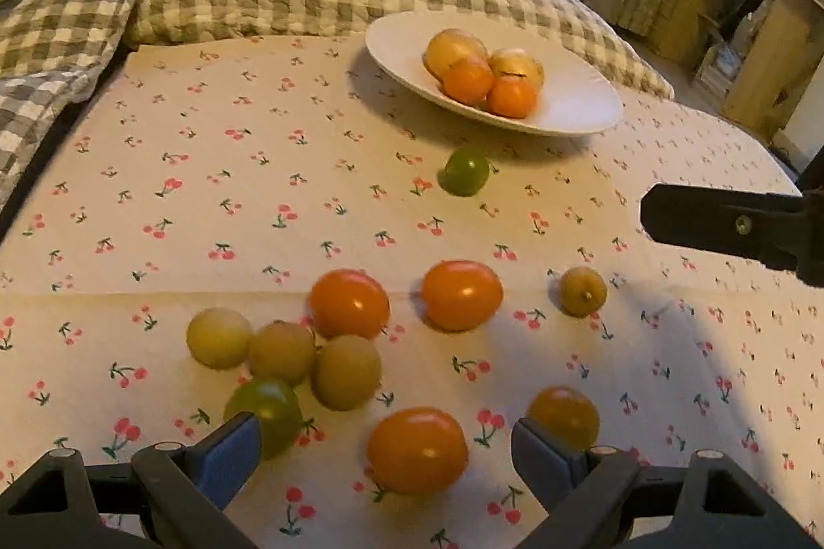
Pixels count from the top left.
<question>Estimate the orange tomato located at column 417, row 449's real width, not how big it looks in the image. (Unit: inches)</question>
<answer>1.4 in or so.</answer>
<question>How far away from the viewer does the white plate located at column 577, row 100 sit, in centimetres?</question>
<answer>Depth: 36.0 cm.</answer>
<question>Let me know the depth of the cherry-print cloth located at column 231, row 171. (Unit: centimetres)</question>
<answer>It's about 28.0 cm away.</answer>
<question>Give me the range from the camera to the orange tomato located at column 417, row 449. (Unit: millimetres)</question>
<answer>165 mm, roughly.</answer>
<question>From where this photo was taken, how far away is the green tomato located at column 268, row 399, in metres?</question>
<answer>Roughly 0.172 m from the viewpoint.</answer>
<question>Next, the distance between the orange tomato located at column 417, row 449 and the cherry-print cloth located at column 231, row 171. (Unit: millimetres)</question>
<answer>Estimated: 205 mm.</answer>
